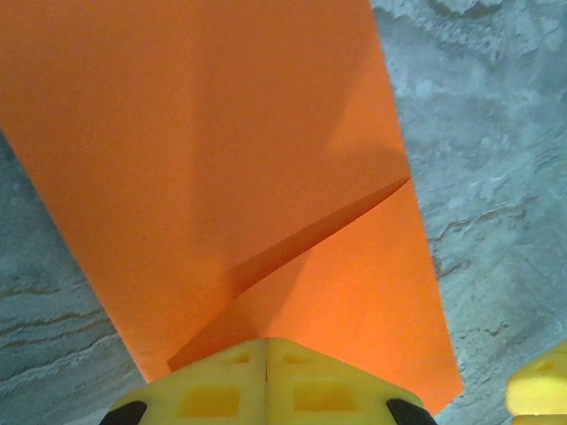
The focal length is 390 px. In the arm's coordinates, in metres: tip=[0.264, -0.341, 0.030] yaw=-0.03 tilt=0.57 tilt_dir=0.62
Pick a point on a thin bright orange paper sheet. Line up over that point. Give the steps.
Thin bright orange paper sheet: at (201, 127)
Going straight down, the gripper lands at: (245, 343)
Gap right in the picture ≈ -0.011 m
Gap up in the picture ≈ 0.056 m
Picture right, in the arm's axes = (cos(yaw), sin(yaw)) = (cos(-0.03), sin(-0.03)) = (1.000, -0.030)
Picture up, in the arm's axes = (-sin(yaw), cos(yaw)) = (0.030, 1.000)
Move = gap right × picture right + gap up × picture up = -0.011 × (1.000, -0.030) + 0.056 × (0.030, 1.000) = (-0.009, 0.056) m
New position = tip + move = (0.264, -0.341) + (-0.009, 0.056) = (0.255, -0.285) m
Distance to move = √((-0.009)² + 0.056²) = 0.057 m
Lined up before moving (within 0.02 m)? 0.057 ≥ 0.02, so no
